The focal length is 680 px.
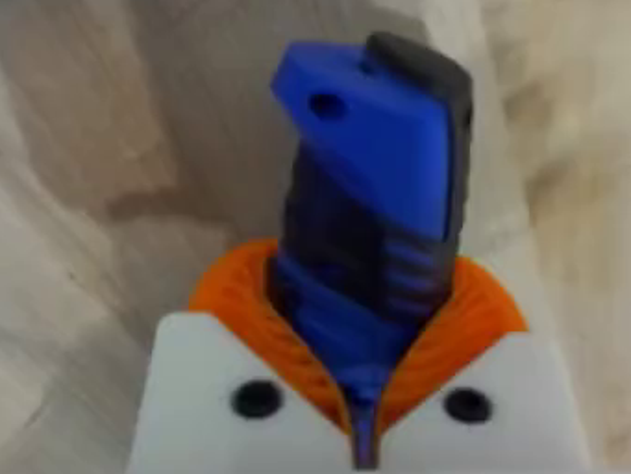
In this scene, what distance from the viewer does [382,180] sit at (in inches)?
5.99

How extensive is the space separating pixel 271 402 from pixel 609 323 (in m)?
0.201

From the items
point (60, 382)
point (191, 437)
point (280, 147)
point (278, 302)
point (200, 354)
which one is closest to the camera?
point (191, 437)

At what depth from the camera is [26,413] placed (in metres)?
0.235

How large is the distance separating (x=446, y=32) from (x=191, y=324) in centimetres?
10.7

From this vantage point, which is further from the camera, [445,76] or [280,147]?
[280,147]

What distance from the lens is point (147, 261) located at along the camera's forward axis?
0.688 ft

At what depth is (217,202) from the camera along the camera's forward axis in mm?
203

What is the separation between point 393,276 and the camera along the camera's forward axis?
16.2cm

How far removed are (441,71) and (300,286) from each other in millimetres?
62

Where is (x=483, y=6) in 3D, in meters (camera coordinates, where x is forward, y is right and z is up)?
(0.187, 0.047, 0.065)

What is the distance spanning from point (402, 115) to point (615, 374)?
221 mm

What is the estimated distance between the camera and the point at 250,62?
181 millimetres

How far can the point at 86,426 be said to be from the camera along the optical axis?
0.245 meters

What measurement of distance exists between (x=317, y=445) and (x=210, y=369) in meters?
0.031

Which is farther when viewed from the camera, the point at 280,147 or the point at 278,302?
the point at 280,147

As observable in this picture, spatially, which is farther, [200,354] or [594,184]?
[594,184]

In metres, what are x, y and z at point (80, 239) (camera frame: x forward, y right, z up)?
(0.200, -0.068, -0.001)

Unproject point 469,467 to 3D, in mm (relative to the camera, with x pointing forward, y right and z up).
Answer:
(112, 26, -38)

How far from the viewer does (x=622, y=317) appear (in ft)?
0.933

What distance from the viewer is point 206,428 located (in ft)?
0.414

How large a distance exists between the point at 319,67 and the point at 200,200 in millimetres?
68

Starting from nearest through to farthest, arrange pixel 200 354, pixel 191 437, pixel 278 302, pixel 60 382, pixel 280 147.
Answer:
pixel 191 437 → pixel 200 354 → pixel 278 302 → pixel 280 147 → pixel 60 382
